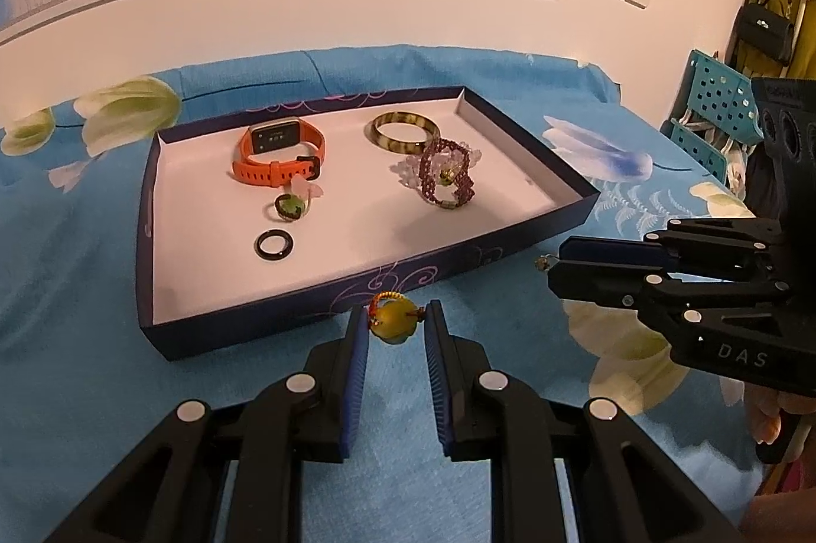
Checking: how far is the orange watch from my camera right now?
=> roughly 27.2 cm
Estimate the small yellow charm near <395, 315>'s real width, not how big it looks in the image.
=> roughly 1.9 cm
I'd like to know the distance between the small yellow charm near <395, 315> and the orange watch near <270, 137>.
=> roughly 20.3 cm
